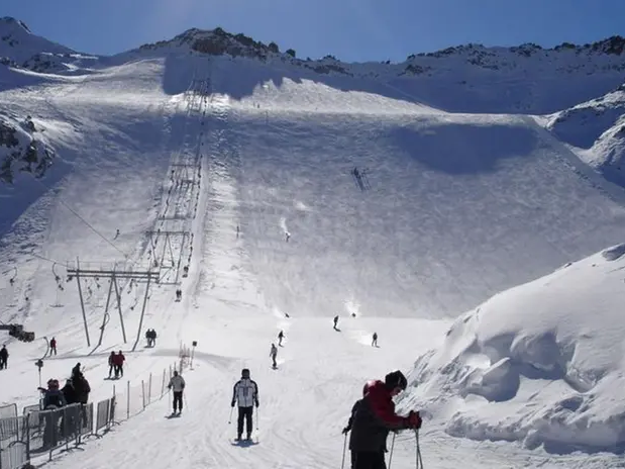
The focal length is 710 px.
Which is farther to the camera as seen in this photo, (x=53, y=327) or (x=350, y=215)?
(x=350, y=215)

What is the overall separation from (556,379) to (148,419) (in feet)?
35.0

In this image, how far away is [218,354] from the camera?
127 feet

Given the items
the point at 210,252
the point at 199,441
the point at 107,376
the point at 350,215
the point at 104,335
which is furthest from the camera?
the point at 350,215

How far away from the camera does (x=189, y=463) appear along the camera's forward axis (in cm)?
1256

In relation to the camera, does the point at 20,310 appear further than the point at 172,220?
No

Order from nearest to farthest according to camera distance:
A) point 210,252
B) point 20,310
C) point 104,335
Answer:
point 104,335 → point 20,310 → point 210,252

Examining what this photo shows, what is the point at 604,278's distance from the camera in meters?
14.8

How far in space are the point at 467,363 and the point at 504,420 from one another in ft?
8.24

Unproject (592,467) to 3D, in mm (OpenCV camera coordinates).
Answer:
(4130, 3438, 10469)

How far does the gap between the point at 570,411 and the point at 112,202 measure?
7170 cm

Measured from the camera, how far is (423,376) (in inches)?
644

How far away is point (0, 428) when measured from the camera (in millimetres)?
10566

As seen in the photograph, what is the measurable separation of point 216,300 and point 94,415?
126 feet

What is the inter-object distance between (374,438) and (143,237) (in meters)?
64.6

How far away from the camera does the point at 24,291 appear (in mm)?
58372

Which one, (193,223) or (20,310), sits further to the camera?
(193,223)

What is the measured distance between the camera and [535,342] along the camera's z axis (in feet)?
45.2

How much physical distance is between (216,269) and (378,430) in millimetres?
55764

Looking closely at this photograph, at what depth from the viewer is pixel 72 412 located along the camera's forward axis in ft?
46.1

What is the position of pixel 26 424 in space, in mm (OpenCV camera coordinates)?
(-4664, 3090, 11480)

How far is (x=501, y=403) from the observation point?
42.7 feet

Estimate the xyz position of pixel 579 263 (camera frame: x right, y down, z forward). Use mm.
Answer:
(6410, 692, 17045)
